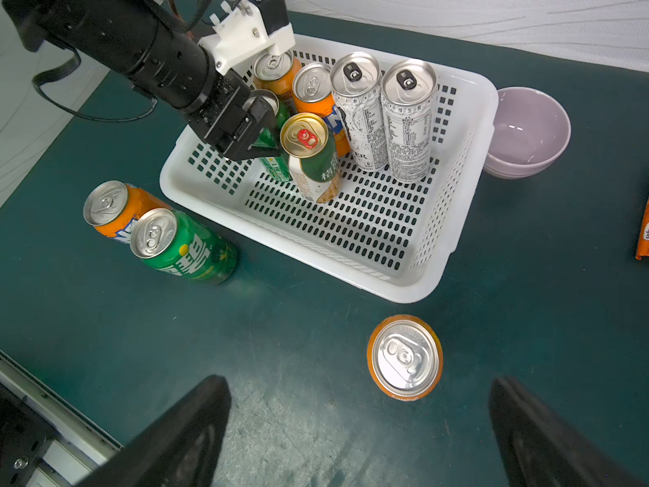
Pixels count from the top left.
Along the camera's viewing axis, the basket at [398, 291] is 24.8 centimetres out.
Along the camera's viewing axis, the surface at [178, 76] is 25.3 centimetres out.
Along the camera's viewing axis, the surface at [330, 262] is 27.1 centimetres out.
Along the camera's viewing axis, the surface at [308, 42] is 37.7 centimetres out.
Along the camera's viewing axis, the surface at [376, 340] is 23.1 centimetres out.
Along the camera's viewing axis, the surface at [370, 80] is 27.6 centimetres out.
